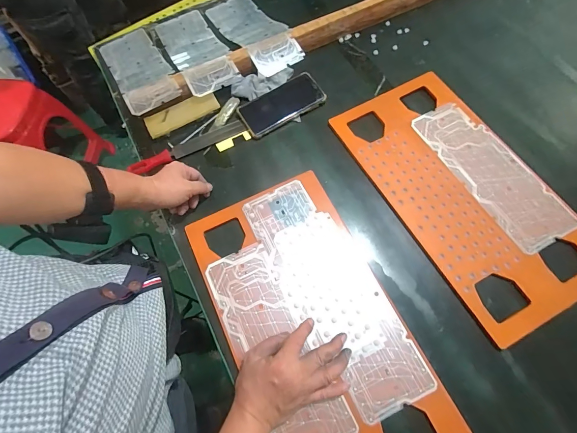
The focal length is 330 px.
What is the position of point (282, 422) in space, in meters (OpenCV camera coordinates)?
(-0.009, 0.262, 0.428)

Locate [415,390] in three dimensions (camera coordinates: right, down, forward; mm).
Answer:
(162, 224, 442)

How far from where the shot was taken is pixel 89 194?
0.38m

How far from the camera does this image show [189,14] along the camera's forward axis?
72.0 centimetres

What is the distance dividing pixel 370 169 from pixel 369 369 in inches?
12.17

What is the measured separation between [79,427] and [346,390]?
0.984 feet

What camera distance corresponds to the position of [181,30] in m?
0.70

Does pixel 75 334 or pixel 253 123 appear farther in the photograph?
pixel 253 123

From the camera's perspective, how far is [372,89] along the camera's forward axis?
630 millimetres

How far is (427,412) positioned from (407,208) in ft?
0.93

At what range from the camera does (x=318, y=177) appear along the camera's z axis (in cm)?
57.1

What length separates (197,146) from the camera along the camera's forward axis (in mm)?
584

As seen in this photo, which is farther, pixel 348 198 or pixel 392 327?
pixel 348 198

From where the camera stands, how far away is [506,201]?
53.5 cm

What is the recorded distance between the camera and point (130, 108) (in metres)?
0.57

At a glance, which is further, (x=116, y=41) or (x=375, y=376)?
(x=116, y=41)

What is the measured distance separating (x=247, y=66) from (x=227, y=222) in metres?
0.32

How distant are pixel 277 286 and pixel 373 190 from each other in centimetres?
22.8

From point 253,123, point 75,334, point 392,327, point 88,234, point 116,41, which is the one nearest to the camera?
point 75,334

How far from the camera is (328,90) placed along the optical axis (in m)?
0.62

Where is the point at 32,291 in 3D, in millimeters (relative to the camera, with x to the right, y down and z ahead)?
(-222, 64, 271)

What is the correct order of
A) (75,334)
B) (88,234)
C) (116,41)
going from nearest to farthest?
(75,334) < (88,234) < (116,41)

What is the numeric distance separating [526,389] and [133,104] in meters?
0.75
